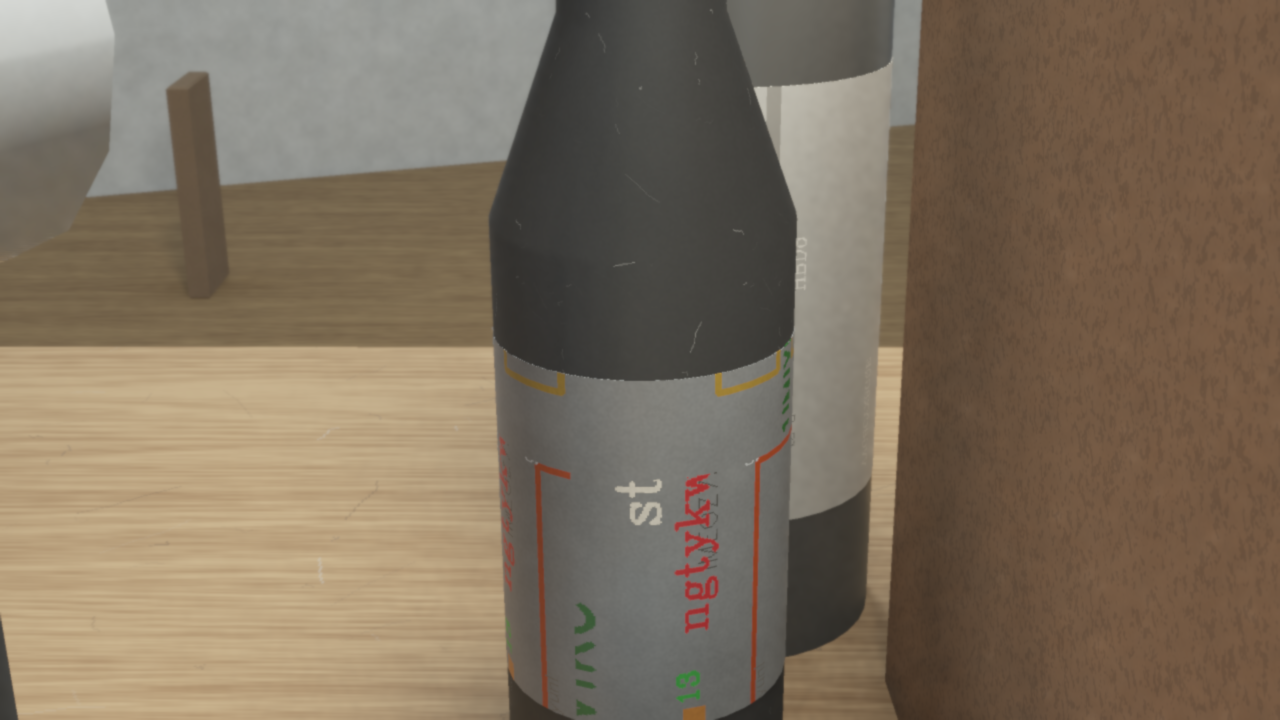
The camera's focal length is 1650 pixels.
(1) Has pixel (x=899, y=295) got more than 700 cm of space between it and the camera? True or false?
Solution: False.
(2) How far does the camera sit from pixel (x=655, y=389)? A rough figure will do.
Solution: Its depth is about 30 cm.
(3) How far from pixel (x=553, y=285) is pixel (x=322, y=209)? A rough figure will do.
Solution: It comes to 340 cm.
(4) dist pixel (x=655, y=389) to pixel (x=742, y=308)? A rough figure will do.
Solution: Roughly 2 cm in a straight line.
